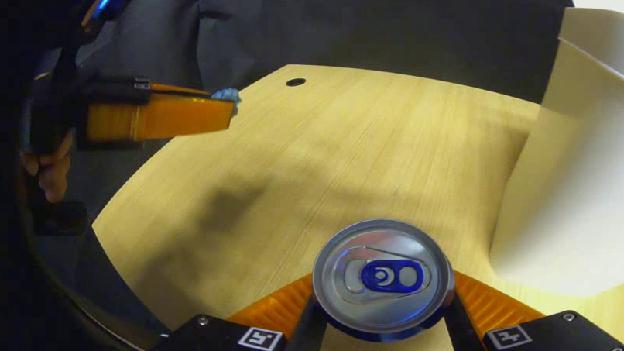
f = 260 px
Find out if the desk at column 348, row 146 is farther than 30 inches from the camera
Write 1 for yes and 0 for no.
0

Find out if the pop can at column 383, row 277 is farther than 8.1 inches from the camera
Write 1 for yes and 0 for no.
0

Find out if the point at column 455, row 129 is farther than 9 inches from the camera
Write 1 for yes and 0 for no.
1

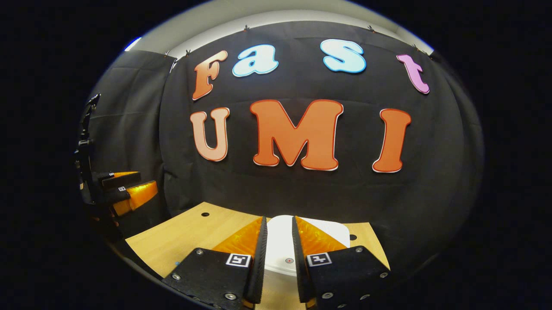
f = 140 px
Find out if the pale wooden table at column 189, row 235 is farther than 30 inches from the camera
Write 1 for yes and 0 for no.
0

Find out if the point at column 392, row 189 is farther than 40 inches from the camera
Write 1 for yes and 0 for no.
0

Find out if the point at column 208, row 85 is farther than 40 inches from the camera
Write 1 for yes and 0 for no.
0

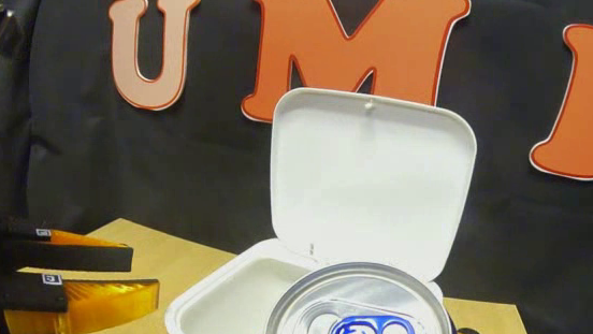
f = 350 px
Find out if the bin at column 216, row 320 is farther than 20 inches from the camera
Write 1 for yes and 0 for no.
0

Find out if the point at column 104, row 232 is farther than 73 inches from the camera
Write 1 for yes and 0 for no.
0

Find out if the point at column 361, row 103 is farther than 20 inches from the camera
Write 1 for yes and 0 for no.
0

